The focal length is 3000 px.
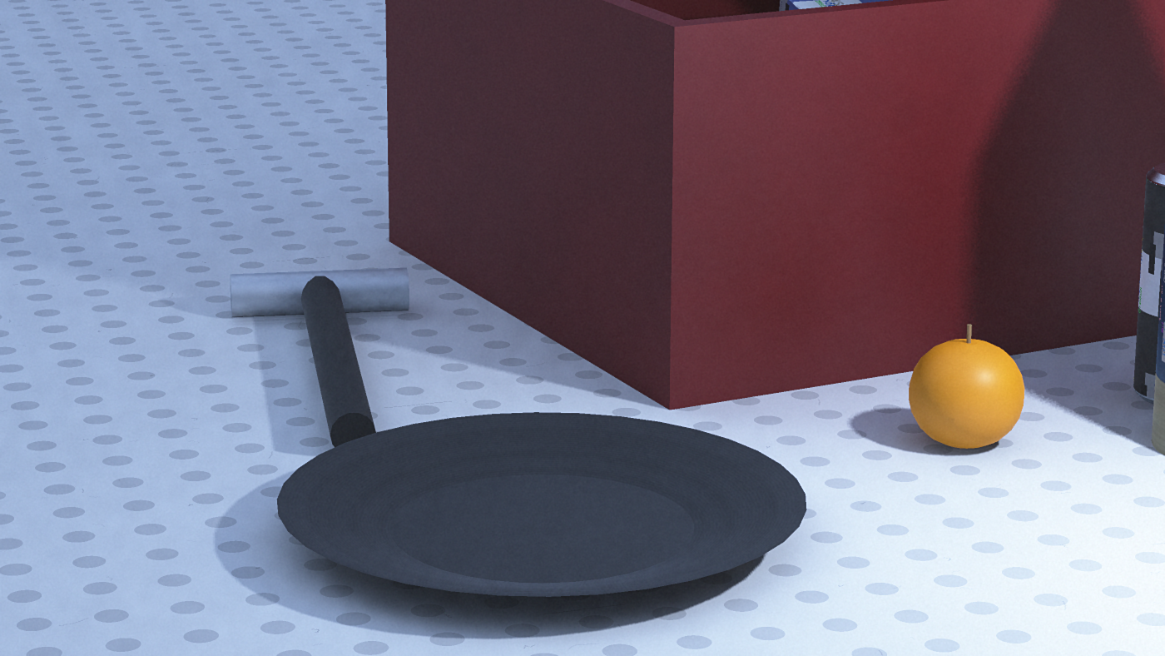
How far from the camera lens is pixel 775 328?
5.640 ft

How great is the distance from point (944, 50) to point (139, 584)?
22.71 inches

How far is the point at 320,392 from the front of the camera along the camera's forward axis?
5.672 feet

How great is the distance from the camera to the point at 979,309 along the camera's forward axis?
1.78 metres

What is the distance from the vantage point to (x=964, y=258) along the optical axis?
5.796 feet

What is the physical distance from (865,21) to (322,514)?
437 mm

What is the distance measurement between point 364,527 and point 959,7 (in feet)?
1.58

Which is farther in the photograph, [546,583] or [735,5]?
[735,5]

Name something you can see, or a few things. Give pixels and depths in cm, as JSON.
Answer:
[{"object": "hammer", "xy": [328, 328], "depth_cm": 176.2}]

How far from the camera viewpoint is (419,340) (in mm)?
1825

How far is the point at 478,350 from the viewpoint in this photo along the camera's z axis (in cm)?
180.6

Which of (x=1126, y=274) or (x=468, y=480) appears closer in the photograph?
(x=468, y=480)

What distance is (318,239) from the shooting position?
6.715 feet

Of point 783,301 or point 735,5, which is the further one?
point 735,5

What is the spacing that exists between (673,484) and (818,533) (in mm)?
88

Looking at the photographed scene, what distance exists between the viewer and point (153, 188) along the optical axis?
2.18m

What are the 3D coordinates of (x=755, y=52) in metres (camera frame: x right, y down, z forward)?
(0.096, -0.152, 1.664)

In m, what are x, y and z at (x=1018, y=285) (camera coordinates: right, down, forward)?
(0.259, -0.026, 1.790)
